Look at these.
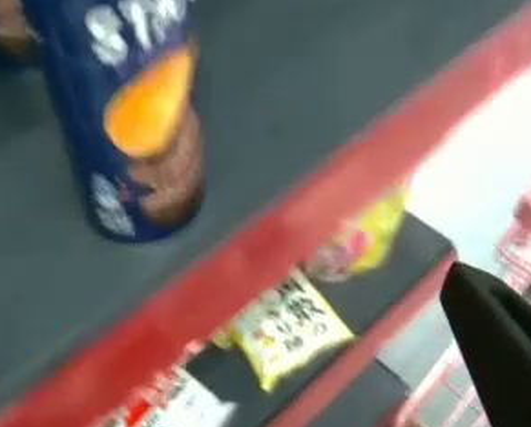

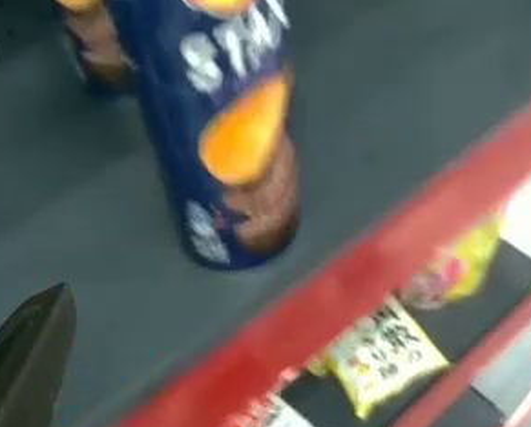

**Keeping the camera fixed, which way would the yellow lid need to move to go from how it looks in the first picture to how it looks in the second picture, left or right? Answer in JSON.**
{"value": "right"}

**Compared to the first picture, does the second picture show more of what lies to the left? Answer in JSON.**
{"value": "yes"}

